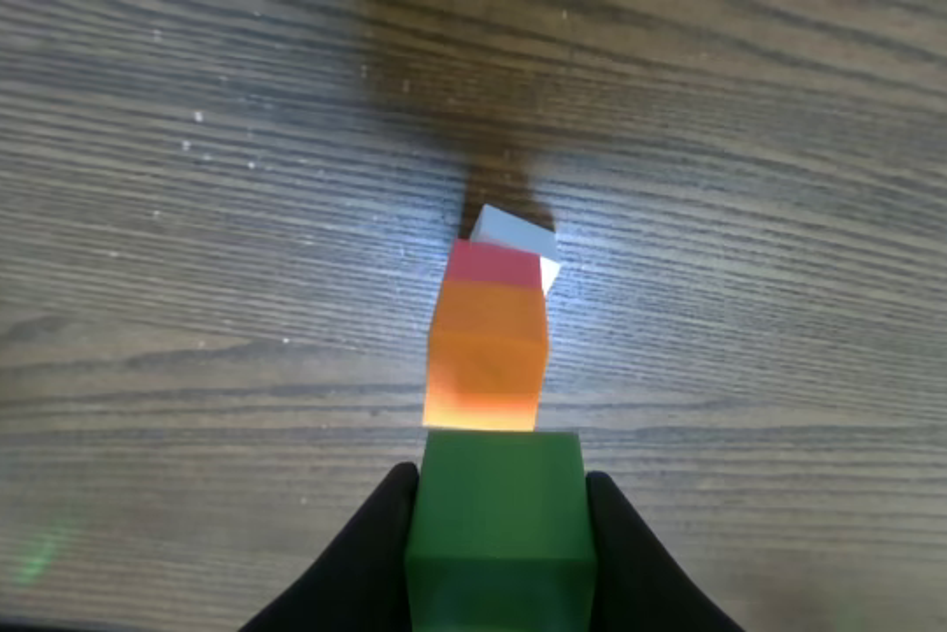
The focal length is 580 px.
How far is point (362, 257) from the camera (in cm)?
19.7
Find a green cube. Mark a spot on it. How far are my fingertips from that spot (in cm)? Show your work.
Where the fingertips would meet: at (499, 498), depth ≈ 9.9 cm
Green cube: at (502, 560), depth ≈ 7.9 cm
Forward = object depth - fingertip depth = 7.9 - 9.9 = -2.0 cm
Right of the fingertips ≈ 0.0 cm
Down from the fingertips ≈ 0.2 cm
Distance = sqrt(forward^2 + right^2 + down^2) = sqrt((-2.0)^2 + 0.0^2 + 0.2^2) = 2.0 cm
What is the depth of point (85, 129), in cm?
17.8
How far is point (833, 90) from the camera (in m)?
0.168
